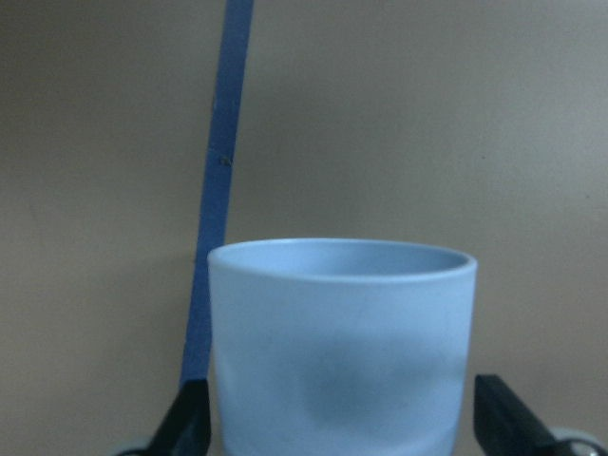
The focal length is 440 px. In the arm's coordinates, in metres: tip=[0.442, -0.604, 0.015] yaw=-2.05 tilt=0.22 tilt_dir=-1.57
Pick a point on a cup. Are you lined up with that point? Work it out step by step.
Cup: at (340, 334)
Going straight down, the gripper lands at: (338, 388)
Gap right in the picture ≈ -0.007 m
Gap up in the picture ≈ 0.027 m
Picture right, in the arm's axes = (cos(yaw), sin(yaw)) = (cos(-2.05), sin(-2.05)) = (-0.461, -0.887)
Picture up, in the arm's axes = (-sin(yaw), cos(yaw)) = (0.887, -0.461)
Move = gap right × picture right + gap up × picture up = -0.007 × (-0.461, -0.887) + 0.027 × (0.887, -0.461) = (0.027, -0.006) m
Target = tip + move = (0.442, -0.604) + (0.027, -0.006) = (0.469, -0.610) m
Distance to move = √(0.027² + (-0.006)²) = 0.028 m
Lined up (within 0.02 m)? 0.028 ≥ 0.02, so no
